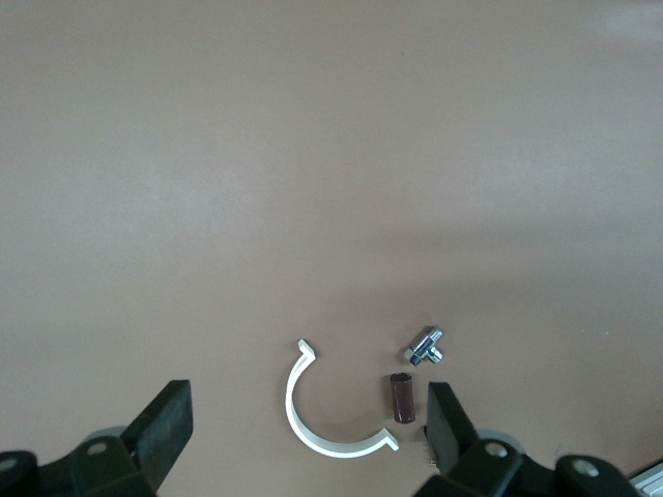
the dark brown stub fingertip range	407 millimetres.
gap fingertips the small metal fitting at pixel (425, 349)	407 millimetres.
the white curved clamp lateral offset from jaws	7 millimetres right.
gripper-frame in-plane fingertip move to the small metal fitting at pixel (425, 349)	132 millimetres right, then 101 millimetres down.
